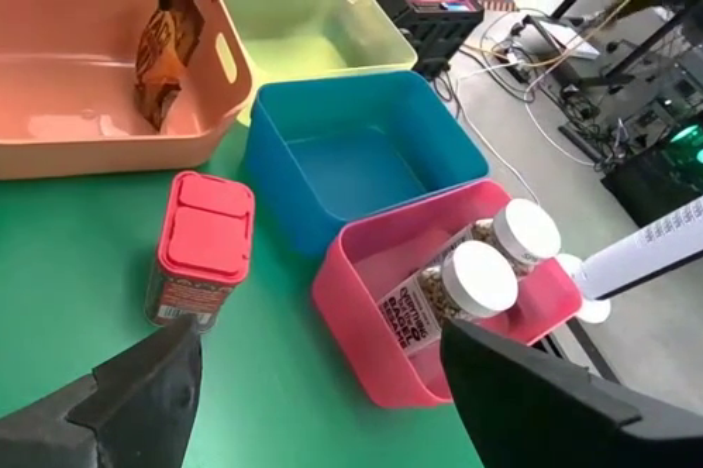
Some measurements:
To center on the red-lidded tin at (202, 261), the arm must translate left.
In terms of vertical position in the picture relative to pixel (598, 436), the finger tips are further up.
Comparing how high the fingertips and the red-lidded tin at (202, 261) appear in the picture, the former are lower.
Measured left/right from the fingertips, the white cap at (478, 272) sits 3.9 inches right.
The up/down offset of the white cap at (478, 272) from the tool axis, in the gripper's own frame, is 1.8 inches down.
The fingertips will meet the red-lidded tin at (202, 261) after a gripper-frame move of 2.1 inches left, 1.2 inches down and 4.8 inches forward.
